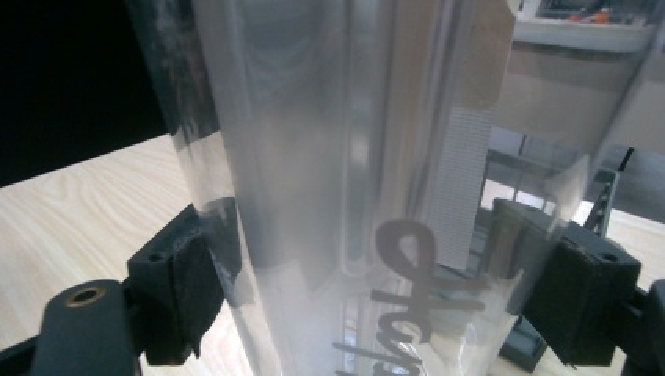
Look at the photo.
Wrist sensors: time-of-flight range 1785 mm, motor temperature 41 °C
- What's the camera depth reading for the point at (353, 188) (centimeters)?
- roughly 5.6 cm
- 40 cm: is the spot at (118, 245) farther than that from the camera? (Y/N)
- N
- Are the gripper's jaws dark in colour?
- Yes, the gripper's jaws are dark.
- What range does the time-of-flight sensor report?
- 1785 mm
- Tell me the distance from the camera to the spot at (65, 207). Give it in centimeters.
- roughly 36.1 cm
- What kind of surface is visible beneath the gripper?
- A pale wood-grain tabletop
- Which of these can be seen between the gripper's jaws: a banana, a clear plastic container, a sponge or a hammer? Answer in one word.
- Container
